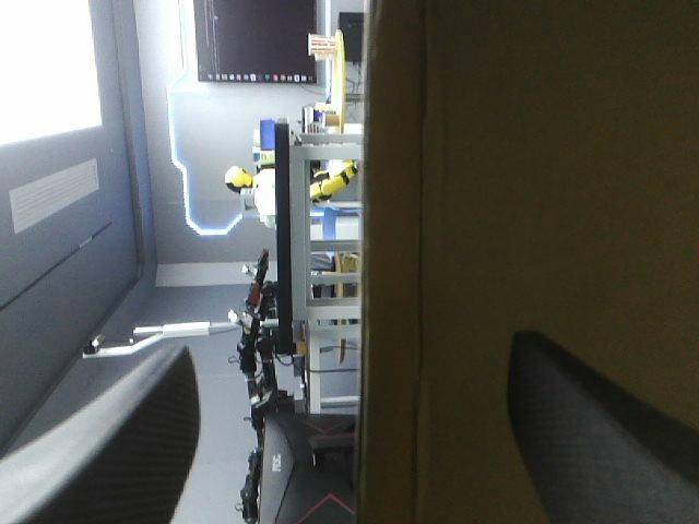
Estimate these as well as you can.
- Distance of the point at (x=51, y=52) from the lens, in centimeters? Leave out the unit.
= 372.4
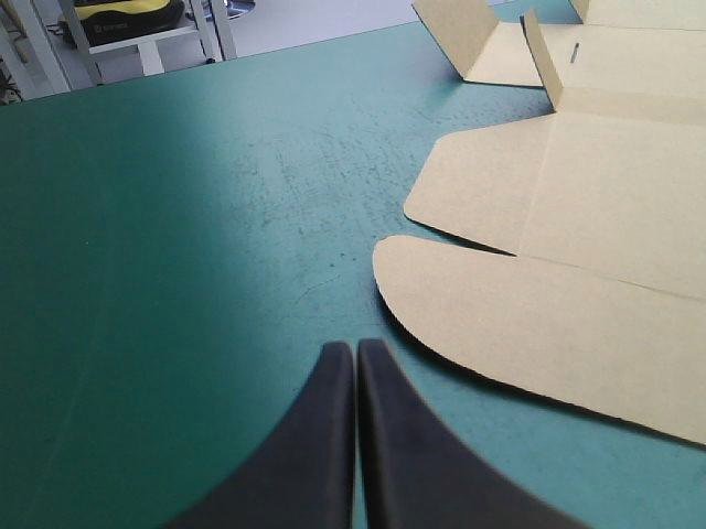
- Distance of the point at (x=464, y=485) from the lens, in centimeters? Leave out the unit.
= 6.6
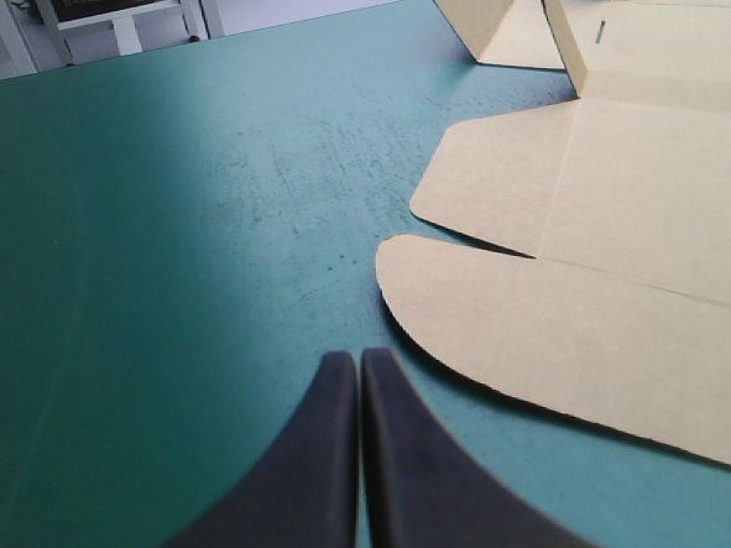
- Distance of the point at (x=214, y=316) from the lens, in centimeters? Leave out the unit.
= 37.1
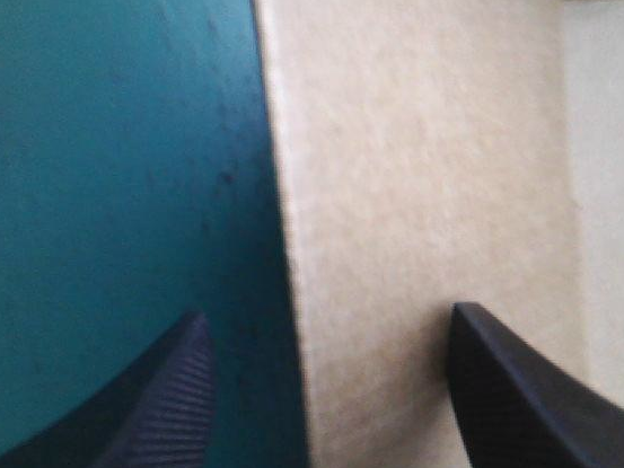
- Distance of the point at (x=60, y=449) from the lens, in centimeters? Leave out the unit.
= 7.3
